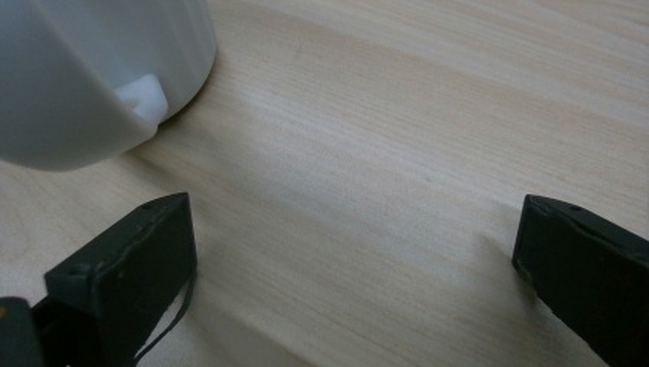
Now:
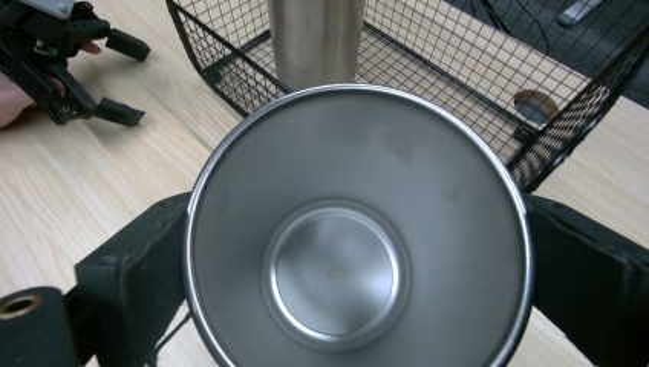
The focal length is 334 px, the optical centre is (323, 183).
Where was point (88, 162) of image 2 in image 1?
out of view
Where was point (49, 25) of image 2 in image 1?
out of view
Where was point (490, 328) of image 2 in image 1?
out of view
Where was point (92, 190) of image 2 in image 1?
out of view
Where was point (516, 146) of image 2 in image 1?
out of view
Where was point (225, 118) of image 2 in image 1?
out of view
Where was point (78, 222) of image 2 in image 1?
out of view
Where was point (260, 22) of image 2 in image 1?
out of view
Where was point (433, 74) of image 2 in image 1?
out of view
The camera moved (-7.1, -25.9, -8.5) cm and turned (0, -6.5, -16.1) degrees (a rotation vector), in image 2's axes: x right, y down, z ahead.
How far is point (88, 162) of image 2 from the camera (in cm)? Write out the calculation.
Match in image 1: out of view, so can't triangulate
Depth ≈ 32.9 cm
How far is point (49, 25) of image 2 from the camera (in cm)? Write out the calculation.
Match in image 1: out of view, so can't triangulate
Depth ≈ 26.8 cm
